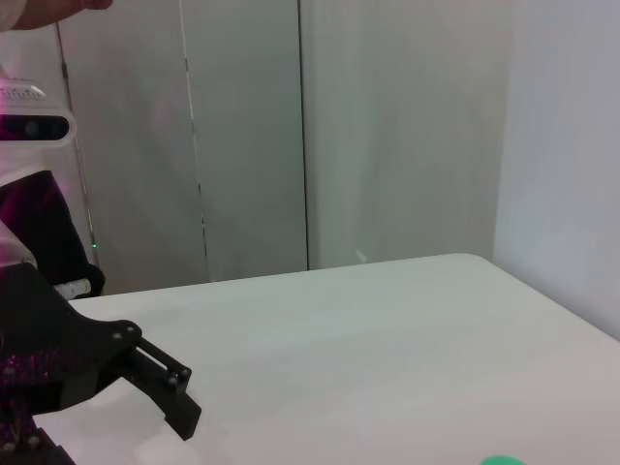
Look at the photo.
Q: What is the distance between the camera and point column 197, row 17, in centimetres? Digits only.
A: 181.4
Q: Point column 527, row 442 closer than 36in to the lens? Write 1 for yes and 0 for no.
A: 1
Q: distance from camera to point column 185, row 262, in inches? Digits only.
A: 81.0
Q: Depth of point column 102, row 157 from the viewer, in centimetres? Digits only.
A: 188.1
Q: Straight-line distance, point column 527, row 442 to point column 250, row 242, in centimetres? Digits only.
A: 168.2
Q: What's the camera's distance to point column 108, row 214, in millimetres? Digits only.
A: 1942
